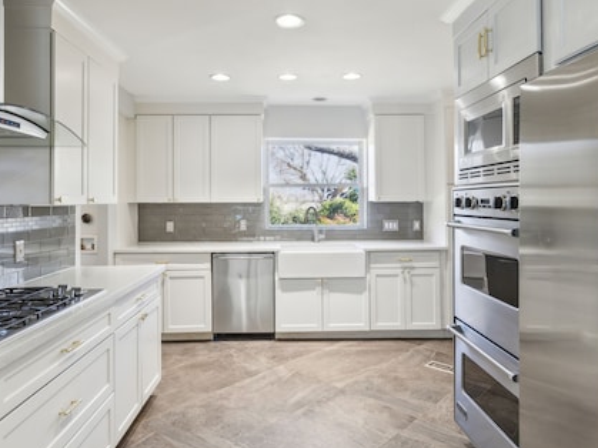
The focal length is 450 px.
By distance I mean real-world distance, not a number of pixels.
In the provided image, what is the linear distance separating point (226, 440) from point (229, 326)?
177 cm

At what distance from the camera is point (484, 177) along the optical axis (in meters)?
2.07

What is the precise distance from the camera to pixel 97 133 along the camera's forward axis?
270 centimetres

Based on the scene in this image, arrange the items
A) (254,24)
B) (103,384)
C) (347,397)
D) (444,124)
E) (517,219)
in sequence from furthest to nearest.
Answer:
(444,124), (347,397), (254,24), (103,384), (517,219)

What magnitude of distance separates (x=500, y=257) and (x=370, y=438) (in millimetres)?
1329

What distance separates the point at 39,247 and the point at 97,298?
0.86 metres

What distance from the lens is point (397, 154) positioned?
4.58 meters

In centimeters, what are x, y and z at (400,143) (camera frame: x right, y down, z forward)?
(103, -83, 457)

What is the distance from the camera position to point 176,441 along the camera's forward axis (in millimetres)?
2540

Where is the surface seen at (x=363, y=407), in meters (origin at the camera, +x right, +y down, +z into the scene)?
(0.41, 1.17, 2.97)

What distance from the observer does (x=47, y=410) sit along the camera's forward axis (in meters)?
1.61

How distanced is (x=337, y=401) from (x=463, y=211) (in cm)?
155

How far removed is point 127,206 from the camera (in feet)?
14.7

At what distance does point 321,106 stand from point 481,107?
9.57ft

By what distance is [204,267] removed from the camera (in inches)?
166

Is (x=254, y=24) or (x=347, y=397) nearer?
(x=254, y=24)

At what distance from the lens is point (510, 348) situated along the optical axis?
1.85 m

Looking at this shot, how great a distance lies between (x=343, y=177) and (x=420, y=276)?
4.45 feet

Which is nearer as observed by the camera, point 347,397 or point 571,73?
point 571,73

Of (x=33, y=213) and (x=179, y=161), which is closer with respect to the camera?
(x=33, y=213)

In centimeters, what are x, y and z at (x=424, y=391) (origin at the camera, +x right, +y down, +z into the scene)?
(86, 115, 320)

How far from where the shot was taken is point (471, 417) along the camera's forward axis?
7.53 feet

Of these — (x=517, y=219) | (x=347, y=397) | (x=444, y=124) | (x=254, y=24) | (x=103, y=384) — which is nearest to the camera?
(x=517, y=219)
